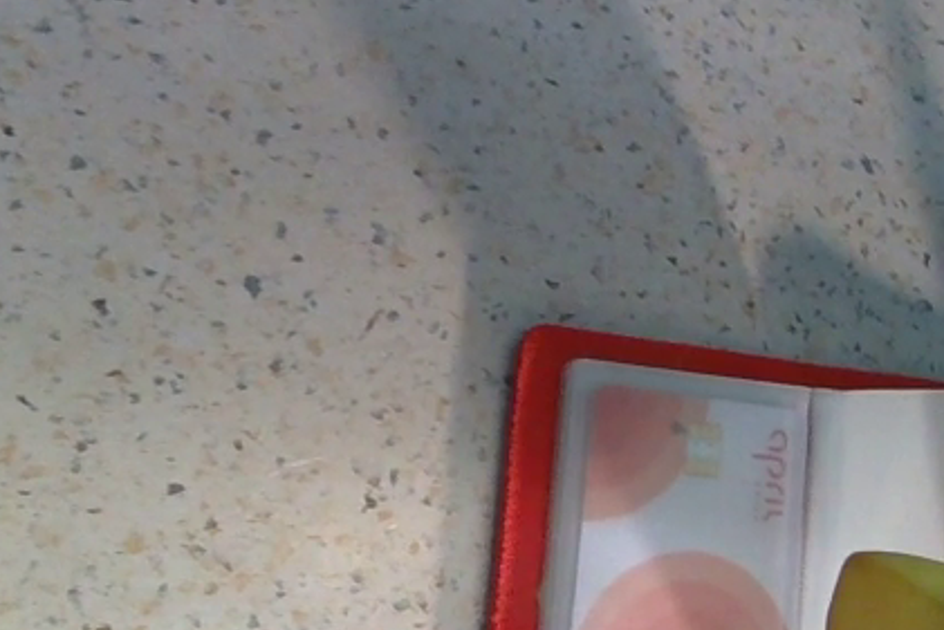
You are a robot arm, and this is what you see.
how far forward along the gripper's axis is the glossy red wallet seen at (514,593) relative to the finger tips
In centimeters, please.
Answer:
5.8 cm
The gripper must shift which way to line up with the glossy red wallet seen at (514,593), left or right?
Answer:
right
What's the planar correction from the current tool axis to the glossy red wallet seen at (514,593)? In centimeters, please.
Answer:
right 2.4 cm and down 6.1 cm
